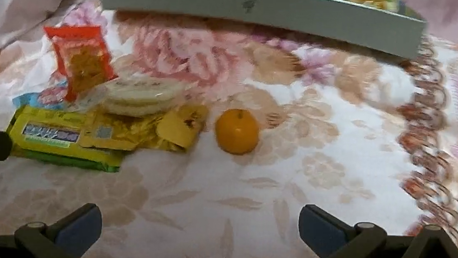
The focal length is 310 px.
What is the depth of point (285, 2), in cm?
24.6
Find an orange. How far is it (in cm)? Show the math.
Location: (237, 131)
Edges: (237, 108), (237, 155)
Span in the image = 155 - 108 = 47 px
Actual span ≈ 3.6 cm
Depth = focal length · actual span / span in the image = 310 · 3.6 / 47 = 23.7 cm
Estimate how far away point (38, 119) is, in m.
0.241
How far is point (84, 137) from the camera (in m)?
0.234
